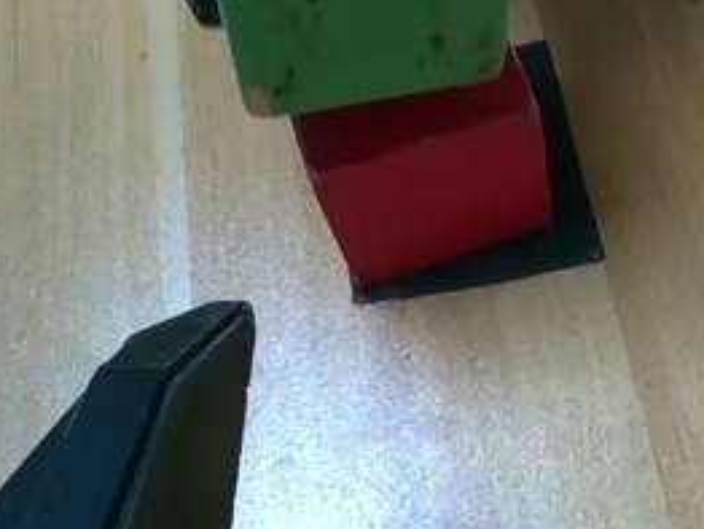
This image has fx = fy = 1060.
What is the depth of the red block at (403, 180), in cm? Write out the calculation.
True span ≈ 3.7 cm
Edge pixels: (322, 205), (541, 140)
Span in the image = √((541 − 322)² + (205 − 140)²) = 228 px
Depth = focal length × true span ÷ span in the image = 1060 × 3.7 ÷ 228 = 17.2 cm
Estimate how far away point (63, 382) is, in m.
0.196
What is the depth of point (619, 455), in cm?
17.7
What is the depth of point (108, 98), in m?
0.227
